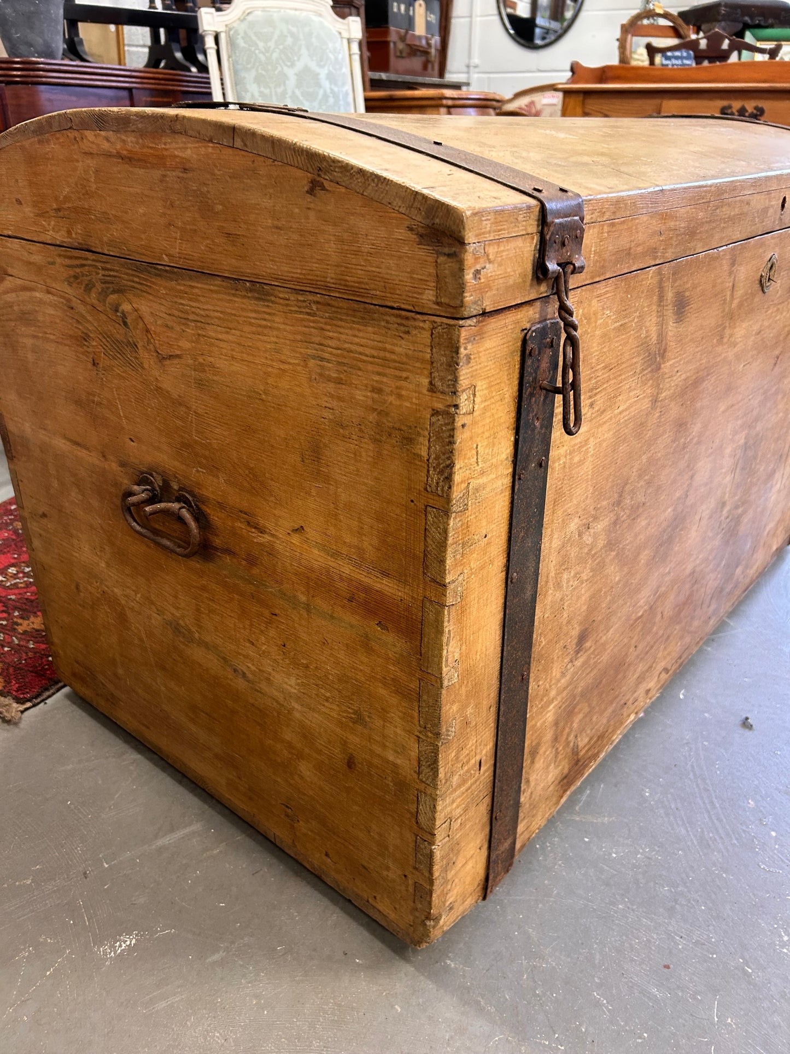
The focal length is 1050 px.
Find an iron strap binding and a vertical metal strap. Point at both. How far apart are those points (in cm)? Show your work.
Iron strap binding: at (504, 175), depth: about 80.6 cm
Vertical metal strap: at (524, 584), depth: about 91.5 cm
Difference across the image: about 32.1 cm
Depth difference = 91.5 - 80.6 = 10.9 cm
Distance = sqrt(difference across the image^2 + depth difference^2) = sqrt(32.1^2 + 10.9^2) = 33.9 cm
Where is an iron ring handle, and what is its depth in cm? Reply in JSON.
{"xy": [157, 509], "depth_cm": 100.9}
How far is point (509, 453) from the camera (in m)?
0.84
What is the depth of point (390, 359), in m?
0.79
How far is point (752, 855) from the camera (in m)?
1.17
